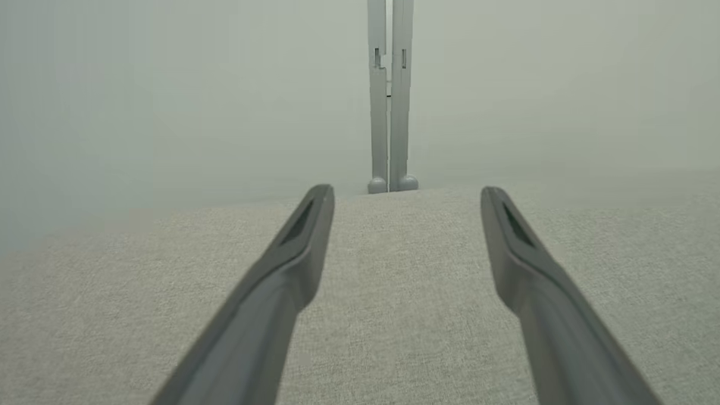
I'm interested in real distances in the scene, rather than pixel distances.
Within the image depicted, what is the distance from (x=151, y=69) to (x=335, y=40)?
1.044 feet

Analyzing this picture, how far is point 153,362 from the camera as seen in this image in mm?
262

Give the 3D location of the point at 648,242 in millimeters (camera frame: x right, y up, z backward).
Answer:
(283, -41, -339)

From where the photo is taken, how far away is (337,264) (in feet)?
1.100

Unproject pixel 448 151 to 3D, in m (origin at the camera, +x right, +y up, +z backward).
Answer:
(0.188, 0.109, -0.773)

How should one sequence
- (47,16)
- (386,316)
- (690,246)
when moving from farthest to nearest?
(47,16), (690,246), (386,316)

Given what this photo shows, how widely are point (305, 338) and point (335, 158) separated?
523mm

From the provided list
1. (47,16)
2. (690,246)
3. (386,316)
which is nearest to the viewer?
(386,316)

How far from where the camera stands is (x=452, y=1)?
2.060ft

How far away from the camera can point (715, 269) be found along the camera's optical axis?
301 mm

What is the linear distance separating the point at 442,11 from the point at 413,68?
11.2 centimetres

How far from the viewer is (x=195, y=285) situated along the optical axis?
12.78 inches

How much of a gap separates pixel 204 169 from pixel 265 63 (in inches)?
9.51

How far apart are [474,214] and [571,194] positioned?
0.470ft

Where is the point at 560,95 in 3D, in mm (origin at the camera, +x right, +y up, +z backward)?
(424, 228, -733)

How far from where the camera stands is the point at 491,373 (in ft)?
0.774

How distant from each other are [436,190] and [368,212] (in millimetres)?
109

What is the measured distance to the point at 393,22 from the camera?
25.14 inches

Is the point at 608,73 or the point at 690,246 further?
the point at 608,73

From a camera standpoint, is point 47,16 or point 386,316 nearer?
point 386,316

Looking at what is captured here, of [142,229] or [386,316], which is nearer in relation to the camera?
[386,316]

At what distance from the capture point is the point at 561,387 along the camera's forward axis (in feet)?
0.197

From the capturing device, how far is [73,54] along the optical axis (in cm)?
62.1
